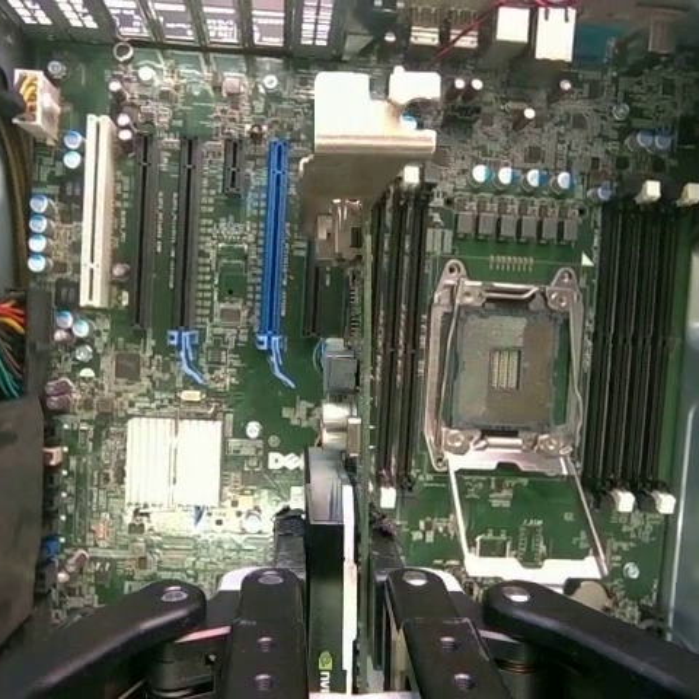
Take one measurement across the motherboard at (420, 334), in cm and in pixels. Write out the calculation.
True size ≈ 30.3 cm
Edges: (56, 330), (681, 338)
Size in pixels = sqrt((681 - 56)^2 + (338 - 330)^2) = 625 px
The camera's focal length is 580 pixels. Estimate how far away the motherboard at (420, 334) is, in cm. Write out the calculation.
Distance from the camera = focal length * true size / size in pixels = 580 * 30.3 / 625 = 28.1 cm
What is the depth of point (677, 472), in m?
0.282
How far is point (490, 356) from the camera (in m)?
0.278
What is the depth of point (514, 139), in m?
0.276
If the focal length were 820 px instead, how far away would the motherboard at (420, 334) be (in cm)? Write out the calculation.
Distance from the camera = focal length * true size / size in pixels = 820 * 30.3 / 625 = 39.8 cm
